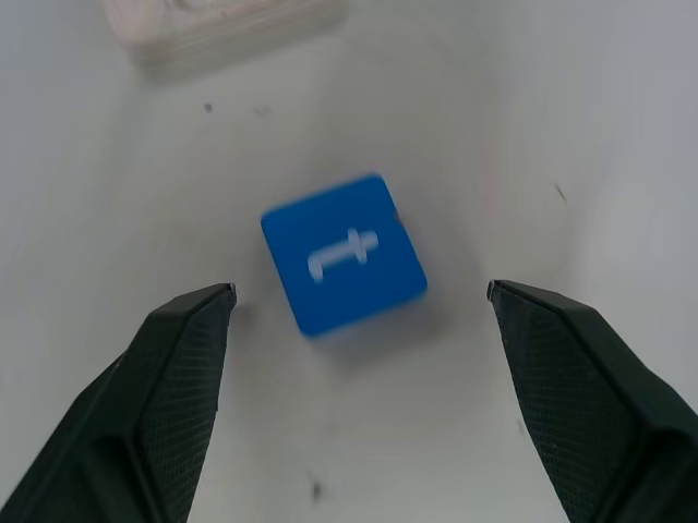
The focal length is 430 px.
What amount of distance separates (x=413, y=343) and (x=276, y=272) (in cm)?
4.3

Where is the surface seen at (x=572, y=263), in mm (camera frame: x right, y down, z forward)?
(67, 1, 125)

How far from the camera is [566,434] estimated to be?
0.07 meters

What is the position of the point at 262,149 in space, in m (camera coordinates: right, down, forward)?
(-0.025, -0.035, 0.134)

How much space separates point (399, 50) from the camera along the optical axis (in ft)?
0.47

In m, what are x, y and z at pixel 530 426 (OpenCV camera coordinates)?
(0.036, 0.032, 0.082)

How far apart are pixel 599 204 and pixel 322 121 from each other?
3.52 inches

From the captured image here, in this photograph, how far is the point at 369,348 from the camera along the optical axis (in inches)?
4.57

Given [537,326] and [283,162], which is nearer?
[537,326]

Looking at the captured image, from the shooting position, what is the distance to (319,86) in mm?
139

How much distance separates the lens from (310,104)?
138 mm

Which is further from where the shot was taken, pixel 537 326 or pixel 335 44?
pixel 335 44

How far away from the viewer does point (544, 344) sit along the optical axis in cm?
7.7

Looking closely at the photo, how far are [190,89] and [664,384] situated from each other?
14.3cm

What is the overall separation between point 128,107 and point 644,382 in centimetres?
15.1

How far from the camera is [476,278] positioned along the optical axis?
0.401 ft

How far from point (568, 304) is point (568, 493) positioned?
31 mm

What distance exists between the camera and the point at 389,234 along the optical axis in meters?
0.11

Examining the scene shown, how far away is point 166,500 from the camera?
2.53 inches

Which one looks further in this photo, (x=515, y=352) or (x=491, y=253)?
(x=491, y=253)

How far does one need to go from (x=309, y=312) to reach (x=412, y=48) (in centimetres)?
9.8
